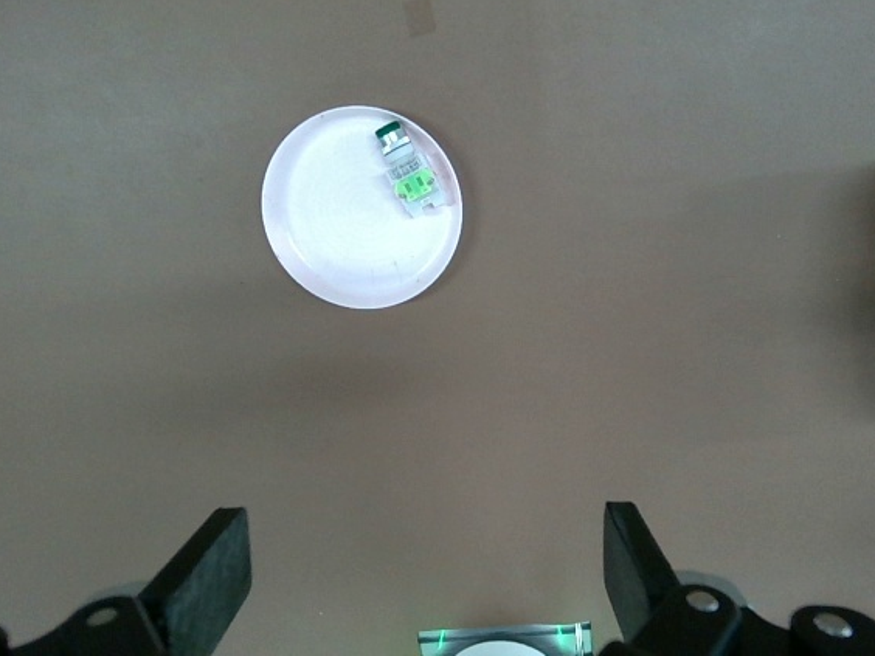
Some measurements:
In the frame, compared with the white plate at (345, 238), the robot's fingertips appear lower.
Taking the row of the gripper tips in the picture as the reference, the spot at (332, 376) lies above it.
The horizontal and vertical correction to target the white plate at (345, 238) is 0.108m to the left and 0.076m up.
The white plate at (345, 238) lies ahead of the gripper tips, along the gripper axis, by 0.415m.
